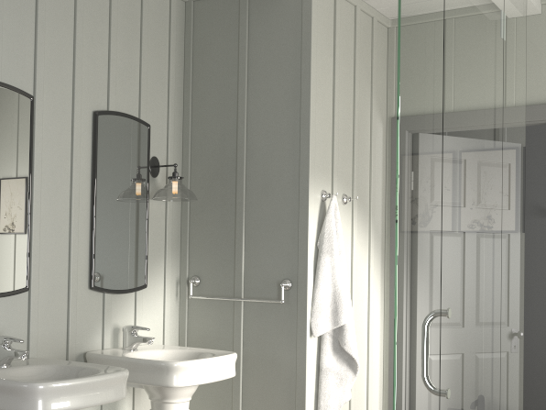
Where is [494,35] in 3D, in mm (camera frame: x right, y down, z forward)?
(452, -347, 1746)

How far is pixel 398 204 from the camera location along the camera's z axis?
1818 millimetres

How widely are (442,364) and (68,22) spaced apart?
100 inches

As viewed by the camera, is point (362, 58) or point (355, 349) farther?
point (362, 58)

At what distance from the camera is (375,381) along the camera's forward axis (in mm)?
4716

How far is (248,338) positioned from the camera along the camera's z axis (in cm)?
411

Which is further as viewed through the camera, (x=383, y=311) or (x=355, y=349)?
(x=383, y=311)

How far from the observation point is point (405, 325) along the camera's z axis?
1.79m

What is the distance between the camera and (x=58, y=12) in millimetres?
3561

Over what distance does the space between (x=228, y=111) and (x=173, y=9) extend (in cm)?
62

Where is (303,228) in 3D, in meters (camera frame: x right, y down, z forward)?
(0.15, 0.12, 4.00)

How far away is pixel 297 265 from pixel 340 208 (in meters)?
0.49

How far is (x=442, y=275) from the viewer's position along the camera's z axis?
1760mm

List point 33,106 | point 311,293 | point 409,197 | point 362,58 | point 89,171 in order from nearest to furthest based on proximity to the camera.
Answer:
point 409,197 → point 33,106 → point 89,171 → point 311,293 → point 362,58

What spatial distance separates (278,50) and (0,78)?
1.48 metres

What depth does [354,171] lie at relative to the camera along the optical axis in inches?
176

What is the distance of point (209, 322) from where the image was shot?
4231 mm

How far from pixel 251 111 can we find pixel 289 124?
235mm

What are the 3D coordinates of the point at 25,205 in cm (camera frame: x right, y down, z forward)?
(-104, 0, 333)

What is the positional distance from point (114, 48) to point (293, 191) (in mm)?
1117

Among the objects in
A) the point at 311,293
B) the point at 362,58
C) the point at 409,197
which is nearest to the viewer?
the point at 409,197

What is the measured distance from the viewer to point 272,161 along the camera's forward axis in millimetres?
4115

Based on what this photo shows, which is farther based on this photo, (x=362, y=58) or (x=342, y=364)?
(x=362, y=58)
